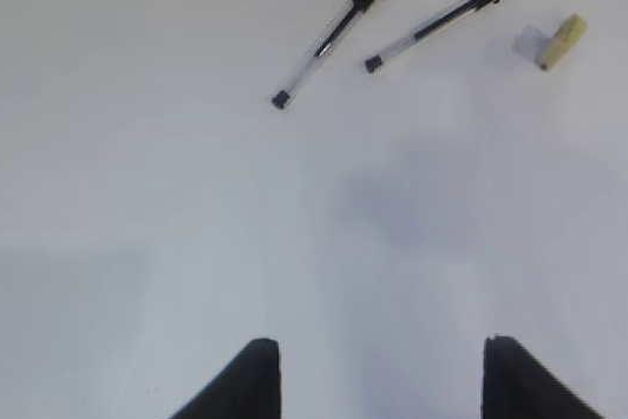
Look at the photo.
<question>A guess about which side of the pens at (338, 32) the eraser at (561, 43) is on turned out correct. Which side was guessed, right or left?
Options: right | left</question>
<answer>right</answer>
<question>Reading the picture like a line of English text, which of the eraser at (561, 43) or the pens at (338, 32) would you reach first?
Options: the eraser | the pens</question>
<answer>the pens</answer>
